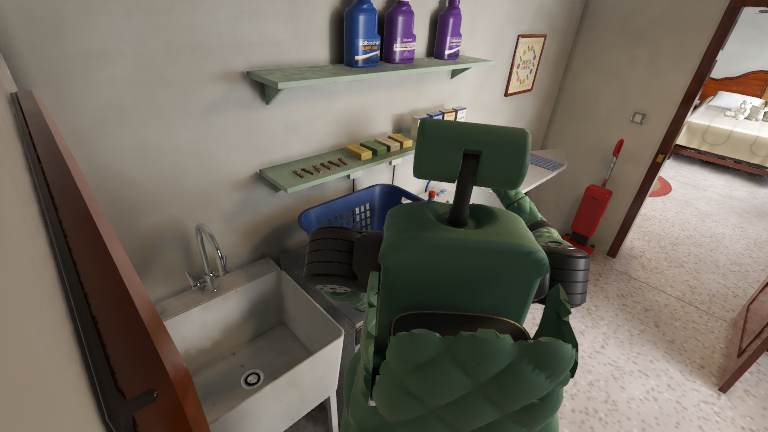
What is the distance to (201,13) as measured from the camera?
3.612ft

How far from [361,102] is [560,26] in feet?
6.637

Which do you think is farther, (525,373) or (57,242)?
(525,373)

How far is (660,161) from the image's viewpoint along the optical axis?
2791mm

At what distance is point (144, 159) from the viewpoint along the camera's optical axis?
1.159 metres

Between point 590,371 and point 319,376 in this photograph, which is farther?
point 590,371

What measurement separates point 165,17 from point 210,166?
1.587 feet

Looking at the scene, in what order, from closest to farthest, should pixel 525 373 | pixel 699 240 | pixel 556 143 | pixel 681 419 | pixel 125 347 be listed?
1. pixel 125 347
2. pixel 525 373
3. pixel 681 419
4. pixel 556 143
5. pixel 699 240

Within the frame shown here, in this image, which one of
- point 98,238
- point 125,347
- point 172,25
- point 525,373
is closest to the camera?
point 125,347

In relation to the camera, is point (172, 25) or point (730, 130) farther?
point (730, 130)

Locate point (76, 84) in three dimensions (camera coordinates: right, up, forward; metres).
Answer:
(-0.837, 0.358, 0.971)

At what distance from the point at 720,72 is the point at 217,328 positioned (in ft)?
29.360

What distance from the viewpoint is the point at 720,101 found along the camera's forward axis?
19.845 feet

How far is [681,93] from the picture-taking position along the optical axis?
102.91 inches

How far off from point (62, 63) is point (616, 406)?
2.888 m

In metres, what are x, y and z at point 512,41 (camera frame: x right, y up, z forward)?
(0.853, 1.158, 2.366)

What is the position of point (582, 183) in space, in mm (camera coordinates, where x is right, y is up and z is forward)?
(1848, 303, 3319)

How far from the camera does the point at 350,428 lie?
62.5 centimetres

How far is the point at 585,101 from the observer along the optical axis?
10.116 feet

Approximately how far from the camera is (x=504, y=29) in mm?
2246

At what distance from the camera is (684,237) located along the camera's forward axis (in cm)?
372.4

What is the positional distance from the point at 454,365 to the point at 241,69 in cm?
120.7

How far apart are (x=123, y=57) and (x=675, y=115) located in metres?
3.371
